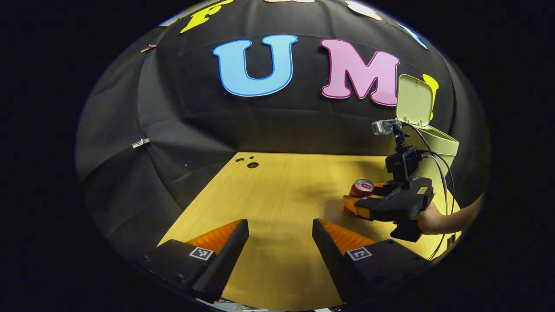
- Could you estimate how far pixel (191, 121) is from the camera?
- 0.591 meters.
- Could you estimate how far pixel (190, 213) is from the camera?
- 0.358 meters.
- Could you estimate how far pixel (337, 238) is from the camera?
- 0.104 meters.
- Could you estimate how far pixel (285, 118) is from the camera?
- 0.558 meters.
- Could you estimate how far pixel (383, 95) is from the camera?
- 0.390 meters.
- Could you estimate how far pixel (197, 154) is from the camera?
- 0.684 meters.
